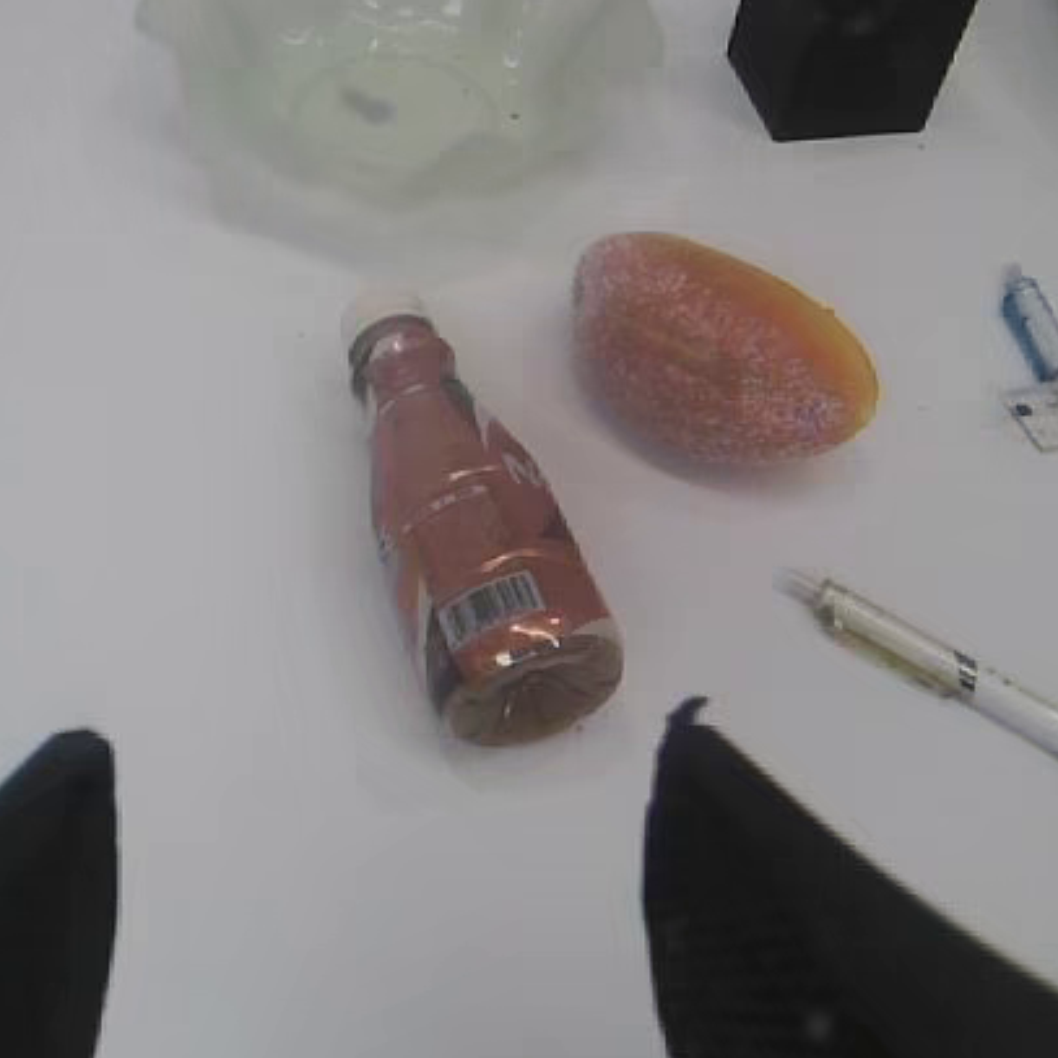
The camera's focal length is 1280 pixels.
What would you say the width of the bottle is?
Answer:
roughly 5.3 cm
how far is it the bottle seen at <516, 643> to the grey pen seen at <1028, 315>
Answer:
roughly 28.4 cm
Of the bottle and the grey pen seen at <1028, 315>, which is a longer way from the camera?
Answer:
the grey pen
